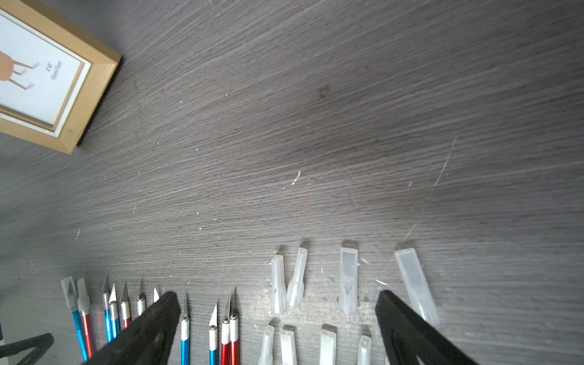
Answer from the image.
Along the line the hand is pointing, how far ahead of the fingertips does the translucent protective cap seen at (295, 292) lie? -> approx. 49 millimeters
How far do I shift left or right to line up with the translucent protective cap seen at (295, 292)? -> 10 millimeters to the right
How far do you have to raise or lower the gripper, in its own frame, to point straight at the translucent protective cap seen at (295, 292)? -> 59 millimeters down
